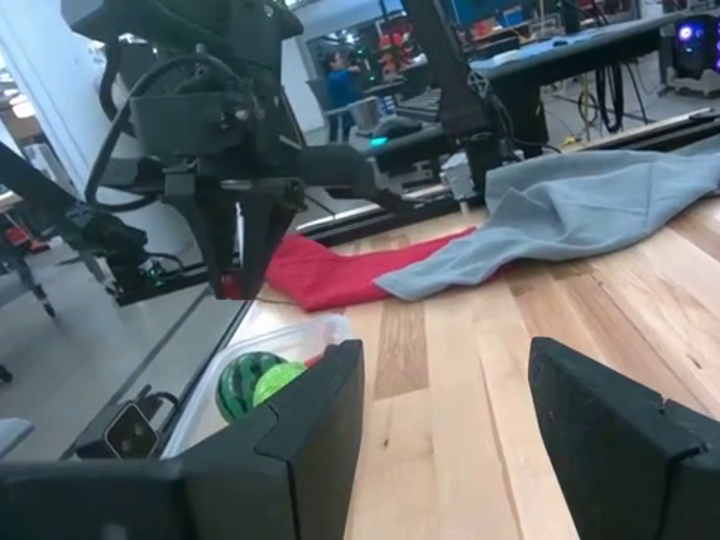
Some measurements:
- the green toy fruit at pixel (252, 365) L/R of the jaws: left
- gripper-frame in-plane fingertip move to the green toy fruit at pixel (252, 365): left 122 mm, then down 135 mm
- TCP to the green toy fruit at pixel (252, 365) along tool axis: 219 mm
